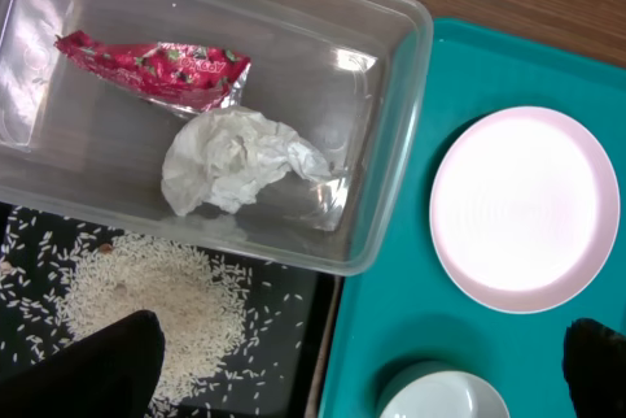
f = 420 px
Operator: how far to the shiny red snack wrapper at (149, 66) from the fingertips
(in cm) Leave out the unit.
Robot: 29.6
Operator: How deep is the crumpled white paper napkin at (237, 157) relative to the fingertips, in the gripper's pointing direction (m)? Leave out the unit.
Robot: 0.232
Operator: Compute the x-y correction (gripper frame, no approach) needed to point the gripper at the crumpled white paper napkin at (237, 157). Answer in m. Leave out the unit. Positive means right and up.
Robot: (-0.100, -0.052)
